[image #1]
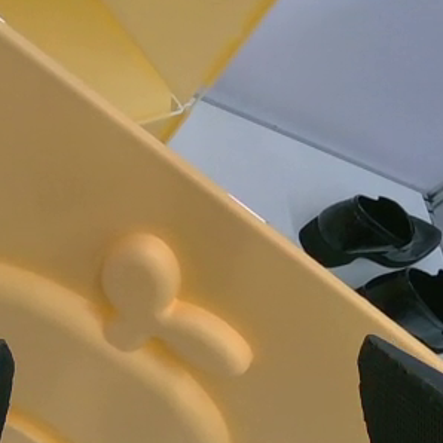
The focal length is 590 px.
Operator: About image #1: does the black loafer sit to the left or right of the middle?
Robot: right
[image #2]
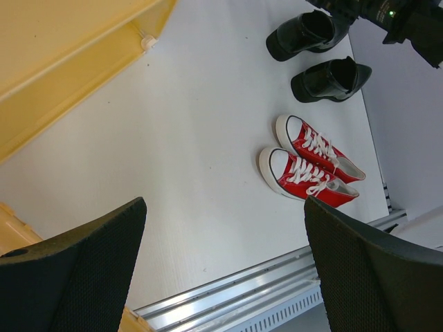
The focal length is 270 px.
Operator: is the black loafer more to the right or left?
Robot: right
